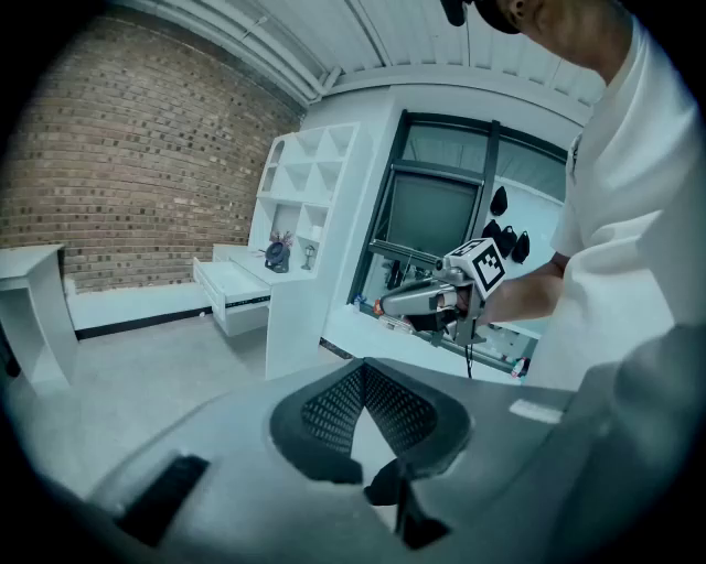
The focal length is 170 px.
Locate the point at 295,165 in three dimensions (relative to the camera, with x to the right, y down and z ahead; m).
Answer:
(-0.538, -0.995, 1.252)

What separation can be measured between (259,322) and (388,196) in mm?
1835

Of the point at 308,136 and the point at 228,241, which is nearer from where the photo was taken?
the point at 308,136

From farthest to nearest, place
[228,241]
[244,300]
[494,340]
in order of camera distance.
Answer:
1. [228,241]
2. [494,340]
3. [244,300]

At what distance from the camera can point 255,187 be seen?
1497 mm

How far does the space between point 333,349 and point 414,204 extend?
1683 millimetres

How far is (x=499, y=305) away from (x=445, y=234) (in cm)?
138.1

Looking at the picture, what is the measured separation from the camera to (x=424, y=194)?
56.24 inches

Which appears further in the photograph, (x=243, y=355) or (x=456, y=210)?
(x=456, y=210)

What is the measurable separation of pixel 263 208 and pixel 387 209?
1.301 metres

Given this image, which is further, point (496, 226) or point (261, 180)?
point (261, 180)

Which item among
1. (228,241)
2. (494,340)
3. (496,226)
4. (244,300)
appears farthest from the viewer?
(228,241)

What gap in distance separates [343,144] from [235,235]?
4.581 ft

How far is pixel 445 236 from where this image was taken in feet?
4.579

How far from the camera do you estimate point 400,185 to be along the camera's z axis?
4.941 feet

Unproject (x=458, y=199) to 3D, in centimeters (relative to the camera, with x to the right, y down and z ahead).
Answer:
(93.7, -72.2, 130.3)

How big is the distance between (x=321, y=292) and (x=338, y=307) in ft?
1.305

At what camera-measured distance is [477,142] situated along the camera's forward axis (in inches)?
46.61

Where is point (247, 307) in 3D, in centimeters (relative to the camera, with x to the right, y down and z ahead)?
(-56.0, 15.3, 76.3)

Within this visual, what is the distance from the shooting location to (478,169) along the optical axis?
123.2 centimetres

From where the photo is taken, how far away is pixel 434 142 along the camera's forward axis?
1.381 meters

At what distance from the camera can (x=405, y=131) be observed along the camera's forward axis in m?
1.432

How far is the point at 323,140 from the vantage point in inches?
42.51
